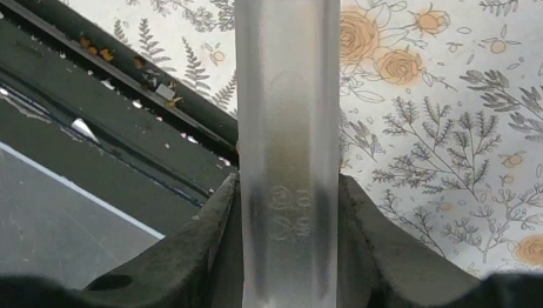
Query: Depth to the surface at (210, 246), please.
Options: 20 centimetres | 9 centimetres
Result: 9 centimetres
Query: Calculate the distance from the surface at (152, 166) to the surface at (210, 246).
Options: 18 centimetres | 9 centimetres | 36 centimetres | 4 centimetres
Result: 36 centimetres
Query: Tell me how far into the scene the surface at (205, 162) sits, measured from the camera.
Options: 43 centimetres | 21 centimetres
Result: 43 centimetres
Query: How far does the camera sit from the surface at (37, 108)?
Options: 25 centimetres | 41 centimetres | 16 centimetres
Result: 41 centimetres
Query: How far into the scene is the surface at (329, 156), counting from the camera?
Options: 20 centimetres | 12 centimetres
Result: 12 centimetres
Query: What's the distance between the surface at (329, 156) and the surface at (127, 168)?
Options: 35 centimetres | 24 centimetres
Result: 35 centimetres
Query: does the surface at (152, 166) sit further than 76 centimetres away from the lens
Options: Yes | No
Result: No
